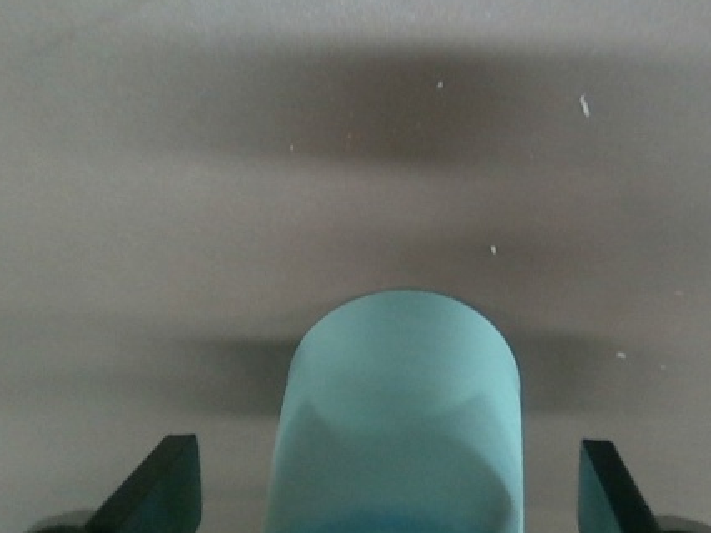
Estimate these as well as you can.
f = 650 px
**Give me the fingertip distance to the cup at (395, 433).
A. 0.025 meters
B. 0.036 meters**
A

